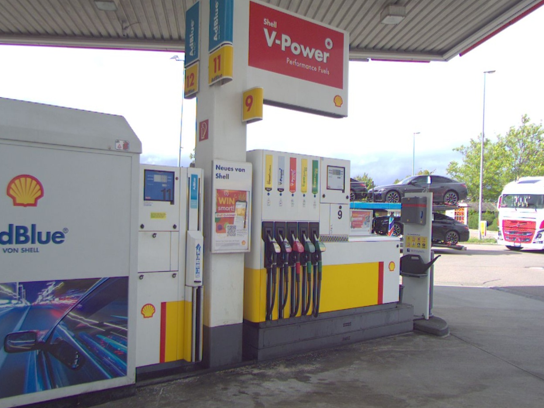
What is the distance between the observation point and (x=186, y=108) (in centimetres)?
408

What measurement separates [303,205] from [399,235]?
2395 mm

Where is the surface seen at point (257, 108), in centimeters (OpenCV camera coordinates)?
(-14, -89, 420)

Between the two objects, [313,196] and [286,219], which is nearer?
[286,219]

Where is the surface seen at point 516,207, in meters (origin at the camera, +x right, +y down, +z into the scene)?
(12.74, 0.23, 23.94)

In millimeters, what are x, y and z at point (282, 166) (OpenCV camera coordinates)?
(98, -377, 4616)

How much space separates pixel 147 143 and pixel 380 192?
61.8 ft

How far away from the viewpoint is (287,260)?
4.60 m

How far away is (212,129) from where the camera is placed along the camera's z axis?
4155 mm

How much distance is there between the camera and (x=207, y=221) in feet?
13.4

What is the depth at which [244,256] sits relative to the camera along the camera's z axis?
4.54 metres

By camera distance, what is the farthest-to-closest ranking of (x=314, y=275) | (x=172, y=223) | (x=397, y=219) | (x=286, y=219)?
(x=397, y=219), (x=314, y=275), (x=286, y=219), (x=172, y=223)

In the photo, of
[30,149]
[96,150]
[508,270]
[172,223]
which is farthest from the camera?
[508,270]

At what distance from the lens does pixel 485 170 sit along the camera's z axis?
62.3 metres

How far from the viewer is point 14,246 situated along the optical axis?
2962 mm

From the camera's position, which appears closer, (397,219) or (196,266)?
(196,266)

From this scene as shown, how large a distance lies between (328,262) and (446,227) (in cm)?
1856

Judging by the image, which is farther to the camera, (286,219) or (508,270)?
(508,270)

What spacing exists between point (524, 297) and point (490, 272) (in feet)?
13.9

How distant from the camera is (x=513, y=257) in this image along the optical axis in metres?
19.5

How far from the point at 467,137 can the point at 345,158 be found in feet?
246

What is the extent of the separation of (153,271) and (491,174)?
3056 inches

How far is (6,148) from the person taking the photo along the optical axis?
2.93m
